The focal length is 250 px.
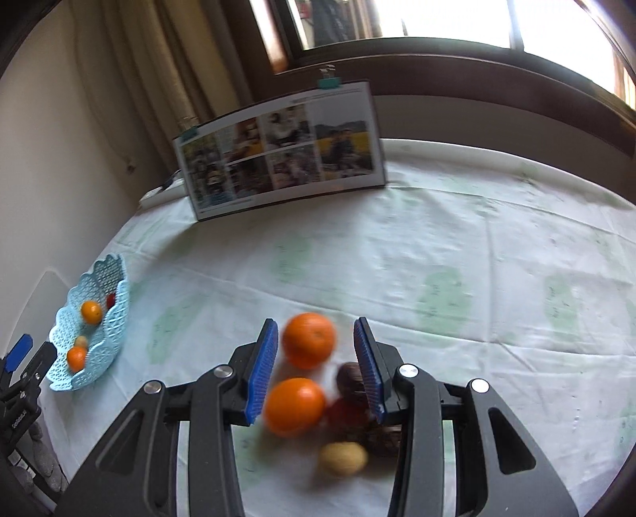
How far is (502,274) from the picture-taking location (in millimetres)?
173

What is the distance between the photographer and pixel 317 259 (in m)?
0.24

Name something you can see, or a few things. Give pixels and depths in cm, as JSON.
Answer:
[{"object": "small pale tan round fruit", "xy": [343, 458], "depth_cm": 10.2}, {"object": "round orange tangerine", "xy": [309, 339], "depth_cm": 15.1}, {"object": "dark brown wrinkled fruit", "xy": [350, 379], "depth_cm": 12.4}]

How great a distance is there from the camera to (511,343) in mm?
133

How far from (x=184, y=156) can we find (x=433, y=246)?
1.171 feet

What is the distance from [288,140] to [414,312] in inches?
9.85

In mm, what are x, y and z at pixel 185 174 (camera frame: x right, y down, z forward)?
(-202, -135, 323)

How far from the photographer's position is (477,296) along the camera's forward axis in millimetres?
168

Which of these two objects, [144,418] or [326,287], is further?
[326,287]

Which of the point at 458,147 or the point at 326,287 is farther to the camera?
the point at 458,147

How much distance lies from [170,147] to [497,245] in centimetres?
96.9

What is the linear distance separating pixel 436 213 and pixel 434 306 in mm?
118

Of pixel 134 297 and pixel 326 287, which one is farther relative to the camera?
pixel 134 297

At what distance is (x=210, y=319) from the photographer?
0.719 feet

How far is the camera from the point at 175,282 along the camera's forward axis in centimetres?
27.1

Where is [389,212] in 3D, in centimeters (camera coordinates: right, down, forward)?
(8.2, -5.5, 26.2)

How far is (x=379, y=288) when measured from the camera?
20.1cm

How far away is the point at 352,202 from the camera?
0.29m
